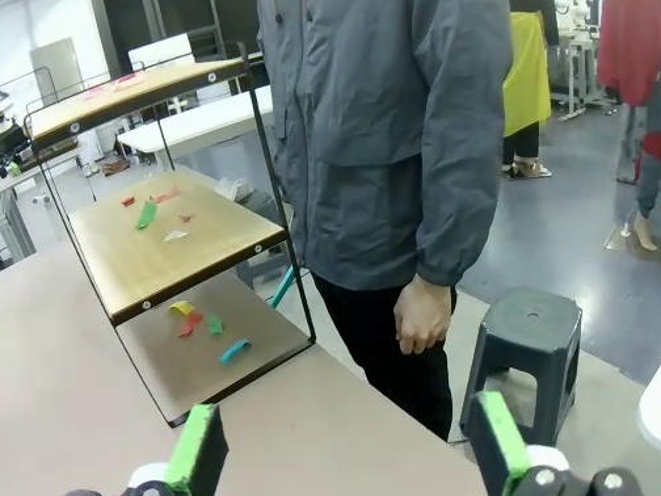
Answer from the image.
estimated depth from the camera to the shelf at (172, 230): 561 mm
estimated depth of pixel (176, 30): 6289 mm
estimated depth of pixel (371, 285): 725 mm
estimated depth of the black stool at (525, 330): 1145 mm
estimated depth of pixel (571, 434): 1191 mm
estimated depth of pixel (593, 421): 1205 mm
